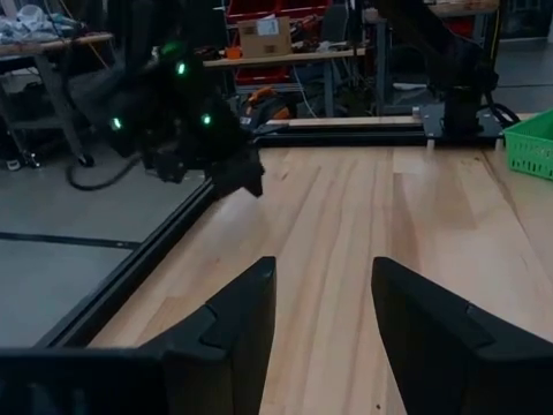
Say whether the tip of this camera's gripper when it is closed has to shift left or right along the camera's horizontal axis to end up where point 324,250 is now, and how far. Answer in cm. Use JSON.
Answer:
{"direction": "right", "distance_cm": 3.6}

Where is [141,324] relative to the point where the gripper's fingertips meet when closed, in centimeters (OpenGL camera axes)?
(-13.7, -8.4, -22.9)

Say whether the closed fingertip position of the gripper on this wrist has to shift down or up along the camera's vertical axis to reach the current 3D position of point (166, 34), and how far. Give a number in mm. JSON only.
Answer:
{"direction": "up", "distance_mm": 191}

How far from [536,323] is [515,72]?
4821 millimetres

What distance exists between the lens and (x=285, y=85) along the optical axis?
11.452 feet

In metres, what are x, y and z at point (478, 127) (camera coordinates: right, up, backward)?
(0.339, 0.134, -0.605)

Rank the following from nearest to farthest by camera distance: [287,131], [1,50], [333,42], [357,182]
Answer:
1. [357,182]
2. [287,131]
3. [333,42]
4. [1,50]

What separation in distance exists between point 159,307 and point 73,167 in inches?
139.77

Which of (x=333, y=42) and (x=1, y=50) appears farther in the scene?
(x=1, y=50)

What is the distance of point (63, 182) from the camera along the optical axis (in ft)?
10.285

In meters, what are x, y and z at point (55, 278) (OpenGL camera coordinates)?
(-1.108, -0.357, -1.924)

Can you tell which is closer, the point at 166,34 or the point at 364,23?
the point at 166,34

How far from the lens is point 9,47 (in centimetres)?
293.1

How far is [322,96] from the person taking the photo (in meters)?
3.201

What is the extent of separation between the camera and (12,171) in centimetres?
351.7

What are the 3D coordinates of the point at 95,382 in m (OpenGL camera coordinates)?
(-0.017, -0.016, -0.035)

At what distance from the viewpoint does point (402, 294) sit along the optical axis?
0.082 meters

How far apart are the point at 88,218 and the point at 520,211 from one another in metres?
2.571

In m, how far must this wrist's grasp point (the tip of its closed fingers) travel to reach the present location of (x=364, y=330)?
0.212

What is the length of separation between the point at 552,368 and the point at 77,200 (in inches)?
122.90

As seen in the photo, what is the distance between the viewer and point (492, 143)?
0.593 m

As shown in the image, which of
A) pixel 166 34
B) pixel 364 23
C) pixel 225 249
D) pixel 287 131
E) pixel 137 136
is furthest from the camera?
pixel 364 23

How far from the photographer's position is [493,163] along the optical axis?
542 millimetres

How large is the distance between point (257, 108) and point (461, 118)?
177.8 centimetres

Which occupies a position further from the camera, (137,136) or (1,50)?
(1,50)

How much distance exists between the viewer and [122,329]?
1.104 ft

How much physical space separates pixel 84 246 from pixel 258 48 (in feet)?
5.555
